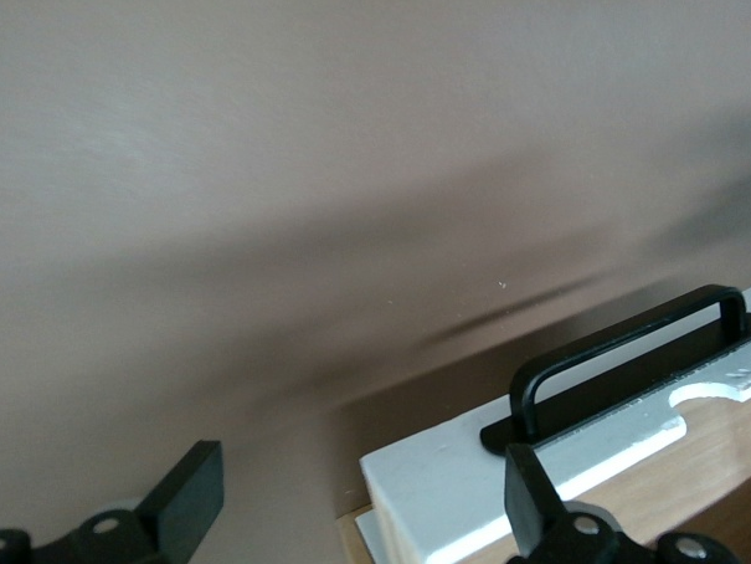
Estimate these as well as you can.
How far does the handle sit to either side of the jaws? Right: 15.2 centimeters
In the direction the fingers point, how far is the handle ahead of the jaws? Approx. 10.9 centimeters
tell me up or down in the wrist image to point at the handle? Up
